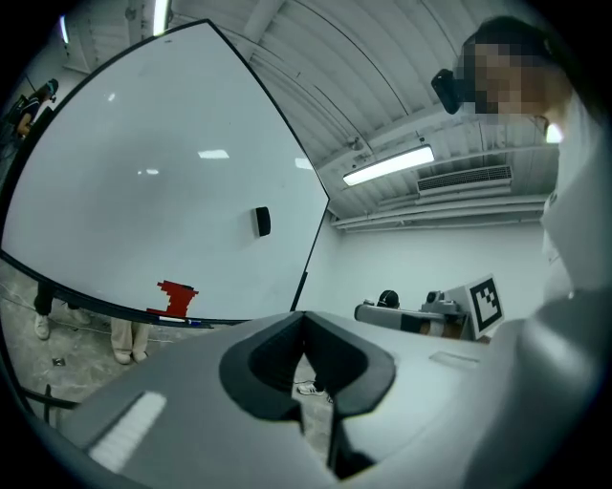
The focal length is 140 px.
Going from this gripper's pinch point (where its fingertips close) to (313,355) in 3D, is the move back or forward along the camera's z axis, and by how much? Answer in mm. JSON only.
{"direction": "back", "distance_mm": 25}

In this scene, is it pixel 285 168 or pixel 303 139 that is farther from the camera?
pixel 303 139

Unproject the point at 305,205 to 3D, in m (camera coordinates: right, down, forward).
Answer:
(-0.003, -0.198, 0.741)

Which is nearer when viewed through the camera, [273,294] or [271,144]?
[271,144]

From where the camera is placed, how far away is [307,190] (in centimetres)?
73.0

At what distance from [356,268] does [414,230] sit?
1.20m

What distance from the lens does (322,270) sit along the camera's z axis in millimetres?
2781

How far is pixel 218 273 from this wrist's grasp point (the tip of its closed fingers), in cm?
41.0

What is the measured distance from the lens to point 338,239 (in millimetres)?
3069

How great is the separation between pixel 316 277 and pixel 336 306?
64.8cm

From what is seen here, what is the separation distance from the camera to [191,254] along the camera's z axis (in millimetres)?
330

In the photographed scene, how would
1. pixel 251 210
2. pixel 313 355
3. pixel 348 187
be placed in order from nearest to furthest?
pixel 313 355
pixel 251 210
pixel 348 187

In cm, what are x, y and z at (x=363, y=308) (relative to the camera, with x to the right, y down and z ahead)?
(6.3, 7.0, 14.3)

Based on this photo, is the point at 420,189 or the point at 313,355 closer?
the point at 313,355

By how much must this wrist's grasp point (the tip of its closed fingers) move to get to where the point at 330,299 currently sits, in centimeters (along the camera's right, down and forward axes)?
(45.3, 101.5, 251.1)

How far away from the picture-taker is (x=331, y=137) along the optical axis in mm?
1543

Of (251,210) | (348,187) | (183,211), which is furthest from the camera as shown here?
(348,187)

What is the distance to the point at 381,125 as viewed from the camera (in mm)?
1184

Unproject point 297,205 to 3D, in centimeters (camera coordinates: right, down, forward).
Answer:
(-4.0, -18.3, 68.6)

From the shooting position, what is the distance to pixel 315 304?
265.4 cm

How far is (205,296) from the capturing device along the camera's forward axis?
0.37m

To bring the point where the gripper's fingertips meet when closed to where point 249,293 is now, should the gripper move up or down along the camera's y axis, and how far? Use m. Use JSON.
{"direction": "down", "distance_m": 0.141}

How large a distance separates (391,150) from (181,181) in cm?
195.2

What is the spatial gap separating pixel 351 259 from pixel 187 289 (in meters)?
2.65

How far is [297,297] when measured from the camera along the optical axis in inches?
32.43

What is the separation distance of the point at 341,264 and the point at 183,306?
8.830 feet

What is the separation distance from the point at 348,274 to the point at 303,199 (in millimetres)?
2193
